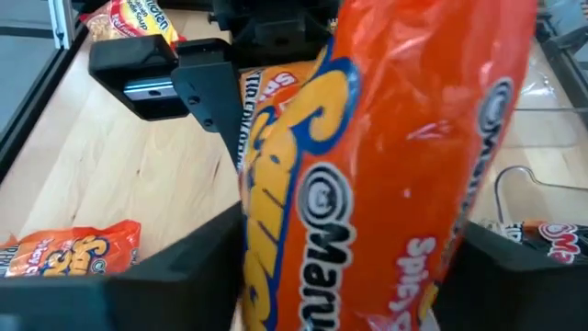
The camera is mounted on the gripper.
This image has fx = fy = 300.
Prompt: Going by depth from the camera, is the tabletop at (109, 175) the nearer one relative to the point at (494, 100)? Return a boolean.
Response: False

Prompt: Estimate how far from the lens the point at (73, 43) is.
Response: 43cm

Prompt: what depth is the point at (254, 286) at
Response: 8cm

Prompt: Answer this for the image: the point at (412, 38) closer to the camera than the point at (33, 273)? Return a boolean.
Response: True

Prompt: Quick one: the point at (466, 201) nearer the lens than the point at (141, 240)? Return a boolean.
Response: True

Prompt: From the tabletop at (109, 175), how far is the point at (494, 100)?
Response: 37cm

